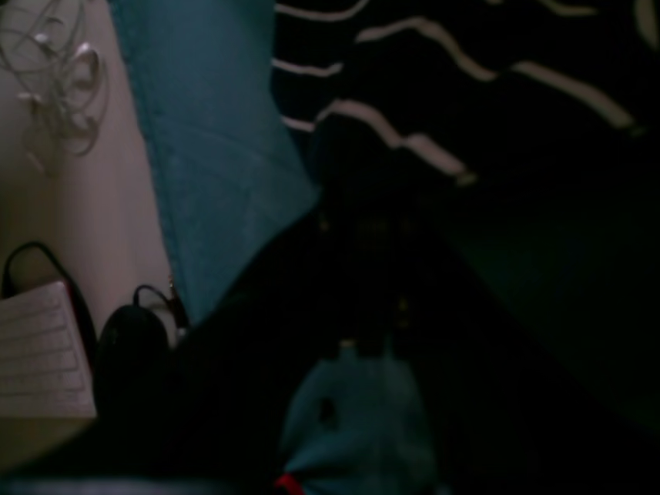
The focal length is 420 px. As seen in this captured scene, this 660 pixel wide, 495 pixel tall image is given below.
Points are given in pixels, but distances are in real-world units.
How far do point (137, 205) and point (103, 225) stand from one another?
0.177 feet

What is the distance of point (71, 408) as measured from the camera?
0.411 meters

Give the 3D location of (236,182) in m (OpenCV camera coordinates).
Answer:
(-0.060, -0.043, 0.281)

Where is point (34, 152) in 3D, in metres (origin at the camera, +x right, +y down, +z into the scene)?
(-0.293, -0.095, 0.443)

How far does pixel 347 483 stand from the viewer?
9.53 inches

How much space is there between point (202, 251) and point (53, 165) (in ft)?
0.744

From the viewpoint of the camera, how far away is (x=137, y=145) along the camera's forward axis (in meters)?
0.343

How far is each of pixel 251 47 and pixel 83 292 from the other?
0.281 meters

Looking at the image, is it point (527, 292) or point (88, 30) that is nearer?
point (527, 292)

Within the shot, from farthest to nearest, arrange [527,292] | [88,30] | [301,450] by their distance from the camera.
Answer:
[88,30]
[301,450]
[527,292]

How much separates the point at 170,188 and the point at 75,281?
0.172m

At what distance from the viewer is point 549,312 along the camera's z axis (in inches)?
6.46

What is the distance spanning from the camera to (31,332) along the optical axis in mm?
432

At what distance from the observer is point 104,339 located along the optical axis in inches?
13.64

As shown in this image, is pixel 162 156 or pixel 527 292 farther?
pixel 162 156

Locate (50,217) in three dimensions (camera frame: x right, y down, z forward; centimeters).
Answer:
(-27.1, -2.9, 43.4)

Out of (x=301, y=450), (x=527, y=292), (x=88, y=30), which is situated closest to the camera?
(x=527, y=292)

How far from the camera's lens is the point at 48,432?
45.9 cm

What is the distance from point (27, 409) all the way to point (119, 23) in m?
0.399

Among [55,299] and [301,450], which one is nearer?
[301,450]

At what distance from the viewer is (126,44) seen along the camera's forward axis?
1.115ft

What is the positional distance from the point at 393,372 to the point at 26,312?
1.280 feet

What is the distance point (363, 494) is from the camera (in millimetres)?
236
